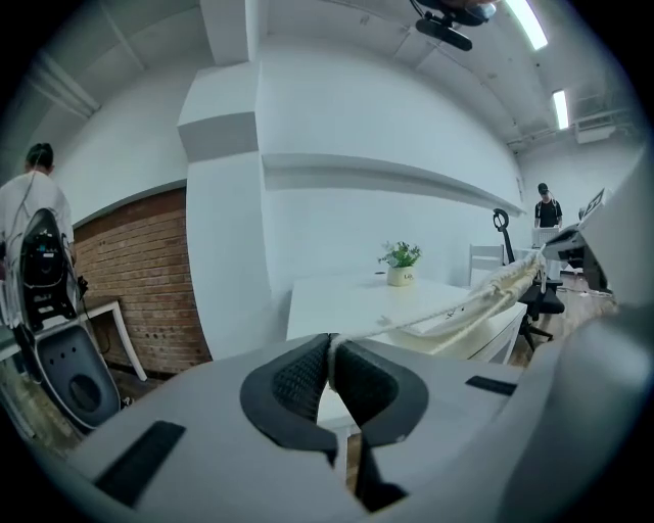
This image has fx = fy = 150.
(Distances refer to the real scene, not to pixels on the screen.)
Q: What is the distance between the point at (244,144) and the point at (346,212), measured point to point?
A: 738mm
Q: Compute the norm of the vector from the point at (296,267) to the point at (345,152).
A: 787mm
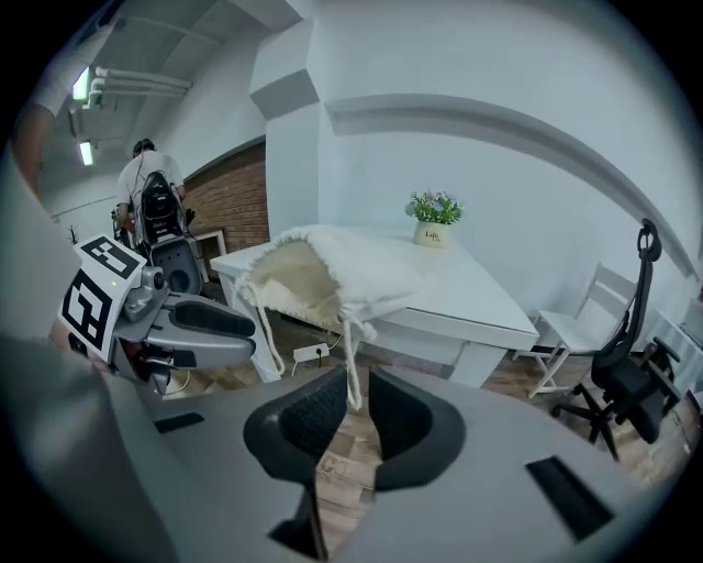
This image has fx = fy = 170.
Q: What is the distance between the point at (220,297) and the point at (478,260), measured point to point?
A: 2610mm
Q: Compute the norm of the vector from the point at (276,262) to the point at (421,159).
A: 1000mm
